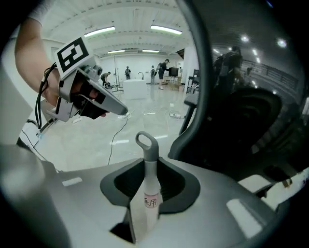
Pixel x=165, y=140 is how far from pixel x=191, y=121? Give it in meters. Roughly is fine.
0.72 m
If I'm looking through this camera, how far away is pixel x=190, y=79? Give it in meters. Roughly is fine.
2.84 m
Depth of pixel x=191, y=121 minus depth of pixel x=158, y=134? Give it in meters. Roughly is fine.
0.28 m
